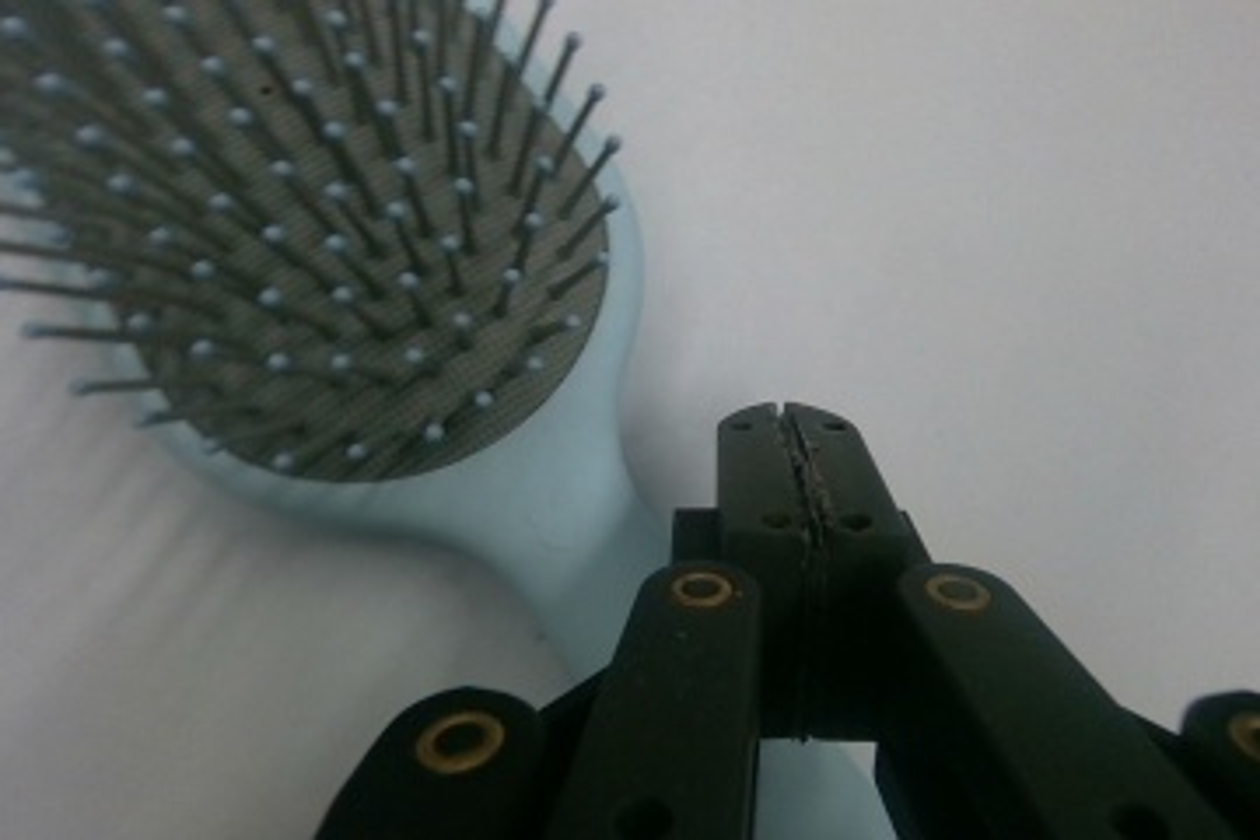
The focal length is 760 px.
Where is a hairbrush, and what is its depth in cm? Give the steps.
Position in the image: (313, 197)
Edges: (33, 337), (631, 337)
Size in pixels = 631 − 33 = 598 px
Physical size ≈ 6.5 cm
Depth = focal length × physical size / size in pixels = 760 × 6.5 / 598 = 8.3 cm
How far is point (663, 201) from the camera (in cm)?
13.5
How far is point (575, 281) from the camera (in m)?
0.090
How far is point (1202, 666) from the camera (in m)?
0.135
